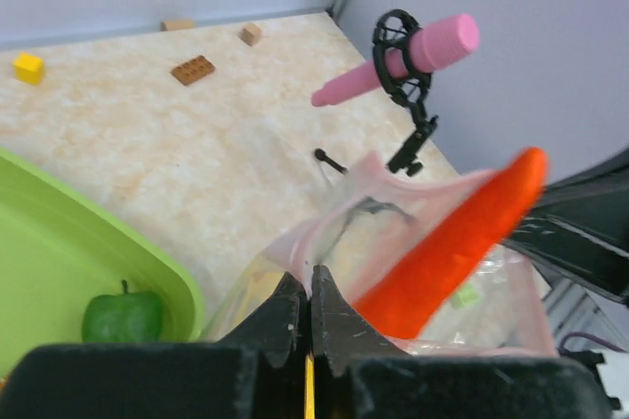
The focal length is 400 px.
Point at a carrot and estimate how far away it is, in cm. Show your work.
Location: (434, 264)
Edge pixels: (441, 222), (479, 261)
Size in the image = √((479 − 441)² + (261 − 222)²) = 54 px
True size ≈ 2.6 cm
Distance = focal length × true size ÷ size in the image = 400 × 2.6 ÷ 54 = 19.3 cm
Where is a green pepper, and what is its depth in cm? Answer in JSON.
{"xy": [123, 318], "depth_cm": 36.6}
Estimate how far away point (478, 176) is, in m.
0.19
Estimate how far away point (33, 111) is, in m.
0.50
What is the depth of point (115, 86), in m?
0.56
